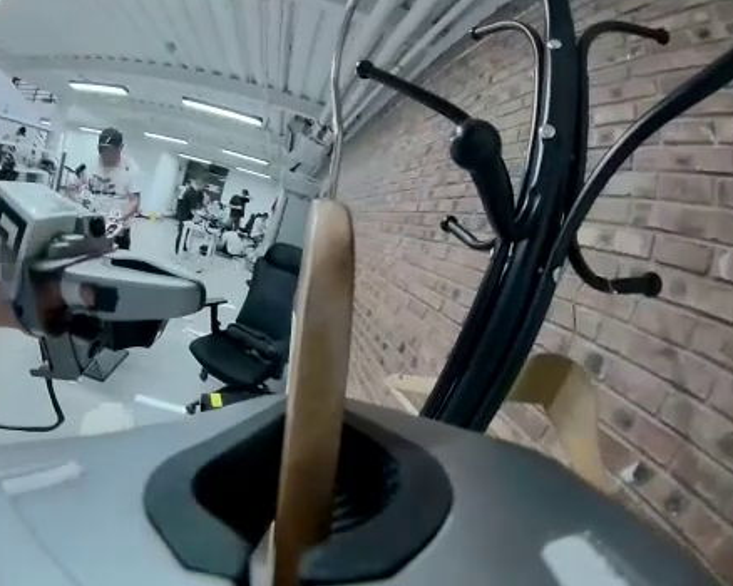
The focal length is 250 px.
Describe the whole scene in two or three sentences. A wooden hanger with a metal hook is seen up close in front of a grey device, next to a black coat rack and a brick wall. On the left, a bright, open workspace stretches back under long ceiling lights, with a black office chair and part of a robotic-looking device nearby. Several people are in the background, including one wearing a cap and a white shirt.
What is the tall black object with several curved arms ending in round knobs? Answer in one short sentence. It is a coat rack.
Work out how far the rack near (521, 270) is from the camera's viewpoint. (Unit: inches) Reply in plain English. 7.1 inches from the camera.
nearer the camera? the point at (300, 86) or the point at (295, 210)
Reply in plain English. The point at (295, 210), it seems.
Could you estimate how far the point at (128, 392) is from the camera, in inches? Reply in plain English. Looks like 51.2 inches.
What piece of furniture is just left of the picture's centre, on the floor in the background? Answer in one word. Chair
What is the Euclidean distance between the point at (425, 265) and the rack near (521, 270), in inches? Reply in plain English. Just about 32.9 inches.
